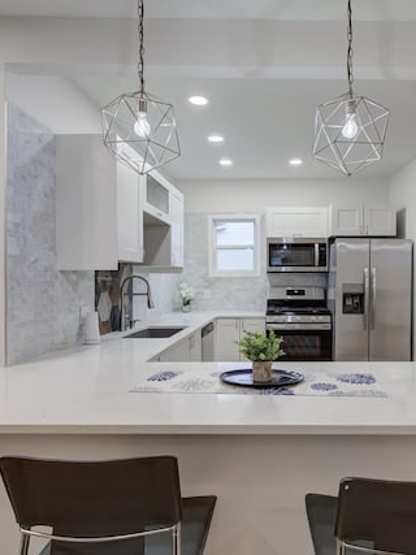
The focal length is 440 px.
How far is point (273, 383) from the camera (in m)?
1.849
